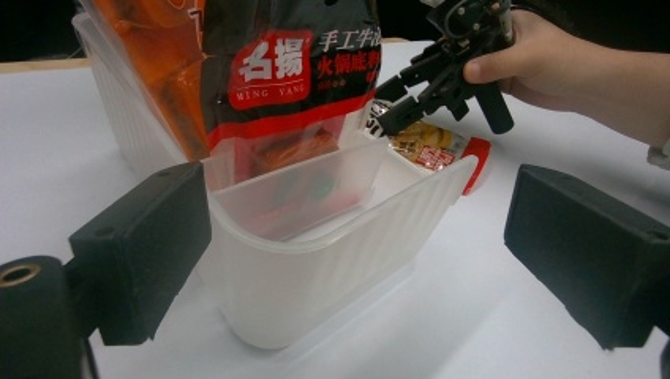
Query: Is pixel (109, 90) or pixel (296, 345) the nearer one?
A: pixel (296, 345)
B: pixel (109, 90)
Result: A
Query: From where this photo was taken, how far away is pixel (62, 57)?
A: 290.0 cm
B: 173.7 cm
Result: B
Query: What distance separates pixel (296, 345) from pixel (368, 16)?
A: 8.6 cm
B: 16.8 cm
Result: B
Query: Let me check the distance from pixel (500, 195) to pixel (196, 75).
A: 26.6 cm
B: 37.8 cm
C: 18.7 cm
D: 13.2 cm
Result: A
